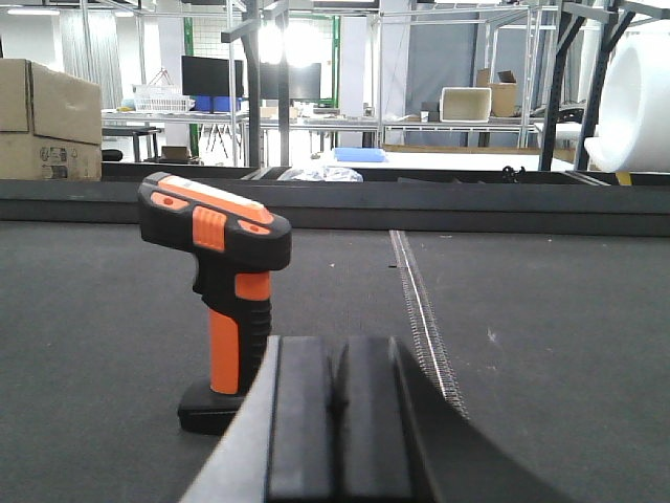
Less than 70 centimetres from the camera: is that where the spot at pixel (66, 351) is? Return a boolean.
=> True
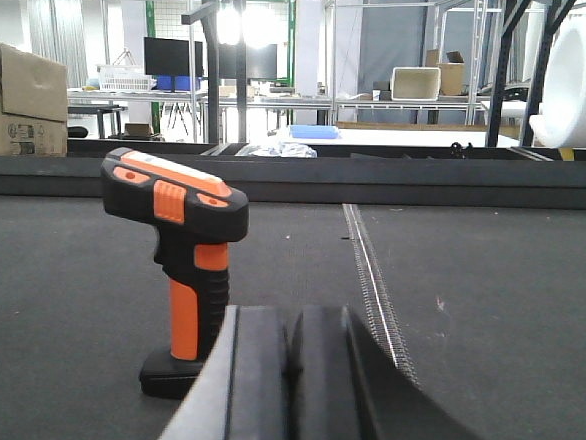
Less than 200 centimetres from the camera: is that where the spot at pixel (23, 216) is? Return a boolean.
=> True
